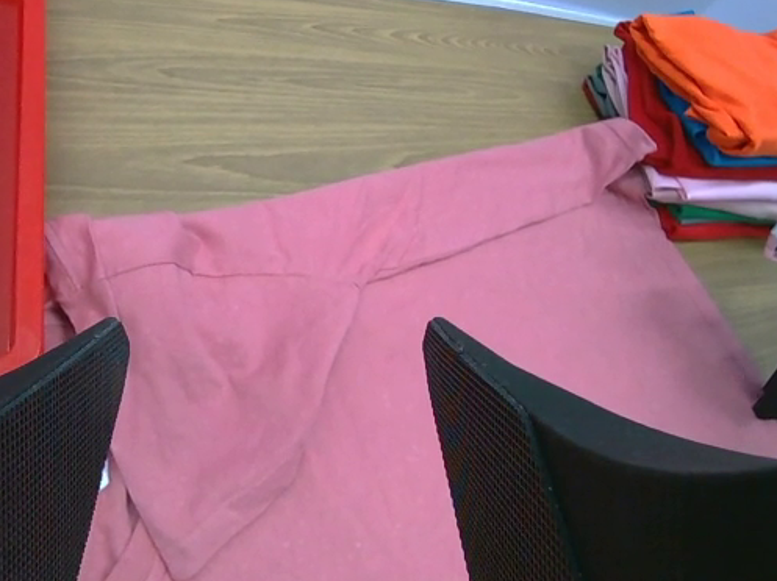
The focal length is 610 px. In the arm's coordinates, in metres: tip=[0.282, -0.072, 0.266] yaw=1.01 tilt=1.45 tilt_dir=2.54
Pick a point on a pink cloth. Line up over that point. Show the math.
Pink cloth: at (279, 491)
Going straight down, the gripper lands at: (150, 508)
Gap right in the picture ≈ 0.074 m
Gap up in the picture ≈ 0.015 m
Picture right, in the arm's axes = (cos(yaw), sin(yaw)) = (cos(1.01), sin(1.01)) = (0.532, 0.847)
Picture up, in the arm's axes = (-sin(yaw), cos(yaw)) = (-0.847, 0.532)
Move = gap right × picture right + gap up × picture up = 0.074 × (0.532, 0.847) + 0.015 × (-0.847, 0.532) = (0.027, 0.071) m
Goal = tip + move = (0.282, -0.072) + (0.027, 0.071) = (0.309, -0.001) m
Distance to move = √(0.027² + 0.071²) = 0.076 m
Lined up before the move (within 0.02 m)? 0.076 ≥ 0.02, so no
